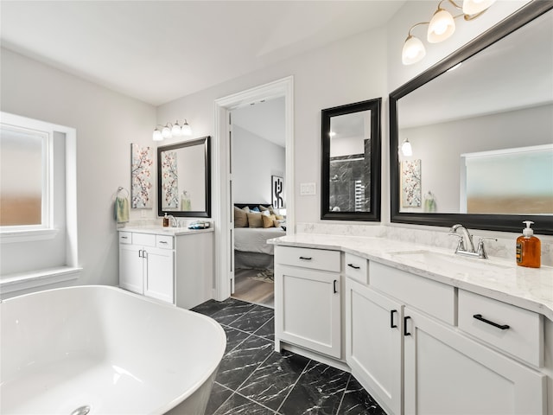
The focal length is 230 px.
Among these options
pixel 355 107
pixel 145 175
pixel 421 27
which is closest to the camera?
pixel 421 27

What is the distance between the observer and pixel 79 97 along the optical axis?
8.78ft

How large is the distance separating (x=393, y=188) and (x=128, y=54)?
9.20 feet

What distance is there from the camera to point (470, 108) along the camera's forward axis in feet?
4.34

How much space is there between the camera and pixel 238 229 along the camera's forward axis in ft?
13.6

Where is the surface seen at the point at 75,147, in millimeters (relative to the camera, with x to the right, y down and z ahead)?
(-2278, -681, 2637)

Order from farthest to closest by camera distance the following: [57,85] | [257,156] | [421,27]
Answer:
[257,156] > [57,85] > [421,27]

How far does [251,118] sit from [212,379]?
465 centimetres

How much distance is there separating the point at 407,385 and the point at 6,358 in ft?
7.25

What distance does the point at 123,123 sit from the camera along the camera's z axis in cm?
309

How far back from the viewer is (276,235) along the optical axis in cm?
390

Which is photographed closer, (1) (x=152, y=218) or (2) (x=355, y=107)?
(2) (x=355, y=107)

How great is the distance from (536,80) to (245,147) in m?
5.09

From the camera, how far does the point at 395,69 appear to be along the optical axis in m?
1.84

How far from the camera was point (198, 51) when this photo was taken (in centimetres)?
227

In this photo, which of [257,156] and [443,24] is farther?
[257,156]

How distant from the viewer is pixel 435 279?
928 mm

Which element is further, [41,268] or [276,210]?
[276,210]

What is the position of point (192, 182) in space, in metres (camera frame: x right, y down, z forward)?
(-1.12, -0.33, 3.09)

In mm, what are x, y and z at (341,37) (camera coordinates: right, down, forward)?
(588, -1531, 2098)

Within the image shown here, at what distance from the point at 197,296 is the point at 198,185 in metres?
1.37

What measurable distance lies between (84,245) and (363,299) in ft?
10.1

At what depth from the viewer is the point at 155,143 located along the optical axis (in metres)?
3.45
